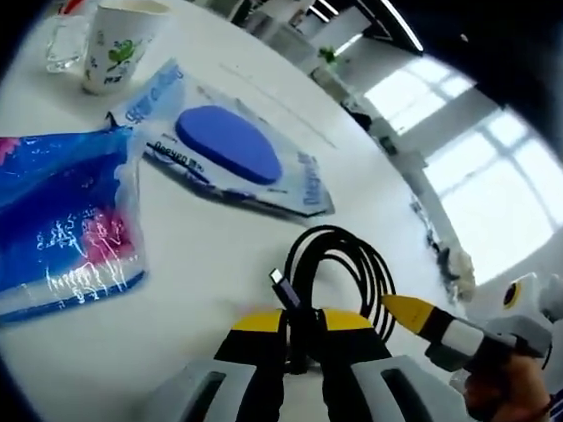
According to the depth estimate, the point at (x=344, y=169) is 39 centimetres from the camera.
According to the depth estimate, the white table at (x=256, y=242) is 16 centimetres from the camera.
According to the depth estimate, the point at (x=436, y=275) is 62 centimetres from the camera.
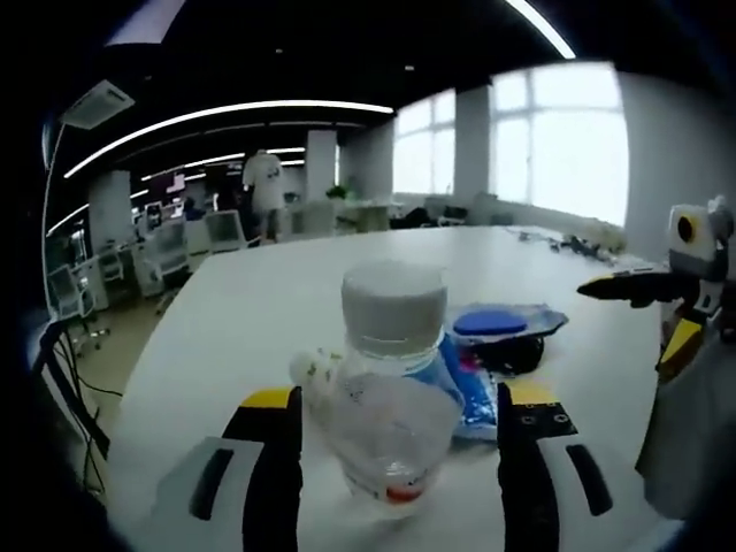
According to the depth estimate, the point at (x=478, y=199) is 225 centimetres from the camera.
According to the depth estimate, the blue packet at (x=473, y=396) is 23 centimetres from the camera.
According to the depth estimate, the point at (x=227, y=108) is 232 centimetres from the camera.
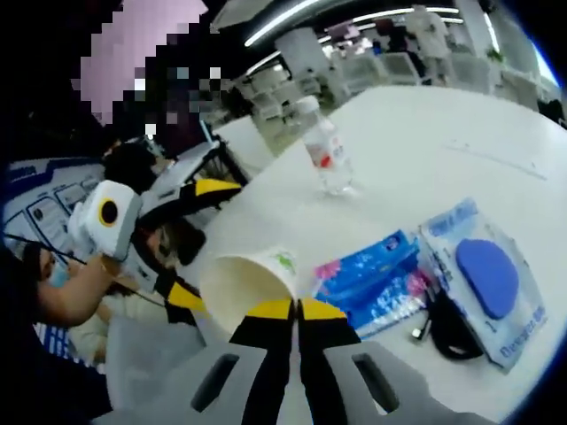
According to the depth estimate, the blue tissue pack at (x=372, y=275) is 19 centimetres from the camera.
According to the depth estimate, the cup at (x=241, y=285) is 12 centimetres from the camera.
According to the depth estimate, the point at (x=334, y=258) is 25 centimetres from the camera.
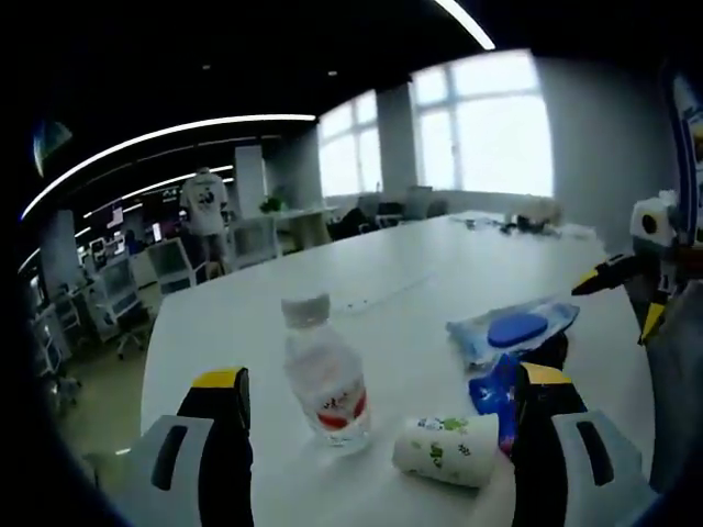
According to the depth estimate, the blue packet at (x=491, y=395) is 22 centimetres from the camera.
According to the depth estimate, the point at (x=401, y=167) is 300 centimetres from the camera.
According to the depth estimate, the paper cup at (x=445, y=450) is 13 centimetres from the camera.
